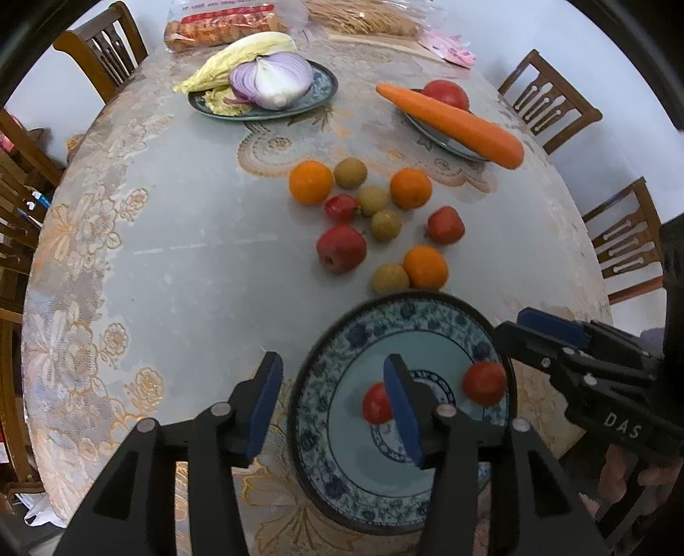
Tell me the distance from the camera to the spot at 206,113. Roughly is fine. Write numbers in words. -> nineteen centimetres
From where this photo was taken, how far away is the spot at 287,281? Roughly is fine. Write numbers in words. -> eighteen centimetres
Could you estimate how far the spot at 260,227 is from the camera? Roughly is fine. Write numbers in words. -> nineteen centimetres
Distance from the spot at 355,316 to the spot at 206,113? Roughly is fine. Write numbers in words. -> twenty-four centimetres
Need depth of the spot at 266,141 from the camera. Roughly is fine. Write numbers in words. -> twenty-two centimetres
